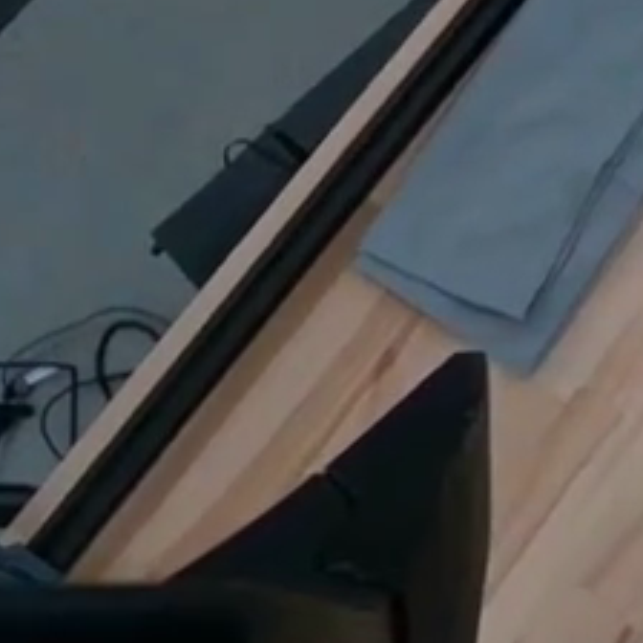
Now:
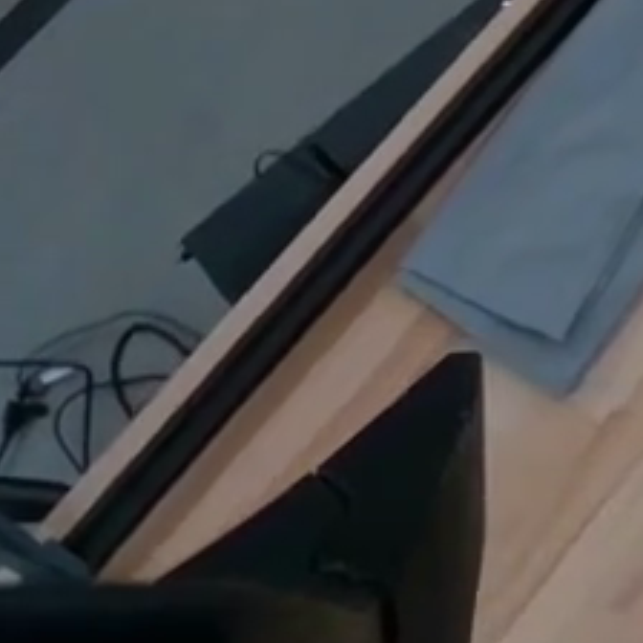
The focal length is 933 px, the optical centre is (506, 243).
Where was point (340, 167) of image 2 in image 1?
[304, 153]
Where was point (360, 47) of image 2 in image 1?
[330, 30]
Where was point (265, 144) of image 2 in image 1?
[233, 134]
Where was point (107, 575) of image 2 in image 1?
[75, 577]
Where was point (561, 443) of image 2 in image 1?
[526, 423]
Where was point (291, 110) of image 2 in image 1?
[263, 97]
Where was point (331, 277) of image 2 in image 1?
[287, 266]
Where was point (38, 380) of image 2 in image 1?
[23, 381]
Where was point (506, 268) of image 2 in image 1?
[463, 249]
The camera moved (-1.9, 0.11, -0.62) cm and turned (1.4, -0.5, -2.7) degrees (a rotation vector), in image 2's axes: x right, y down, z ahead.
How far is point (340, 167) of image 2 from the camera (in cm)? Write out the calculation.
Same point in image 1: (304, 153)
Lens distortion: small
Corrected for the turn = (304, 153) rotated by (-1.4, 0.5, 2.7) degrees = (317, 167)
Shift in x = 317 - 340 = -23 px
Pixels from centre = 317 - 506 = -189 px
Depth = (focal length × move right - pixels from centre × move ahead) / shift = (933 × (-1.9) - (-189) × (-0.62)) / (-23) = (-1772.7 - 117.18) / (-23) = -1889.88 / (-23) = 82.2 cm
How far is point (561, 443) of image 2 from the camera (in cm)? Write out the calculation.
Same point in image 1: (526, 423)
Lens distortion: small
Corrected for the turn = (526, 423) rotated by (-1.4, 0.5, 2.7) degrees = (525, 448)
Shift in x = 525 - 561 = -36 px
Pixels from centre = 525 - 506 = 19 px
Depth = (focal length × move right - pixels from centre × move ahead) / shift = (933 × (-1.9) - 19 × (-0.62)) / (-36) = (-1772.7 - (-11.78)) / (-36) = -1760.92 / (-36) = 48.9 cm
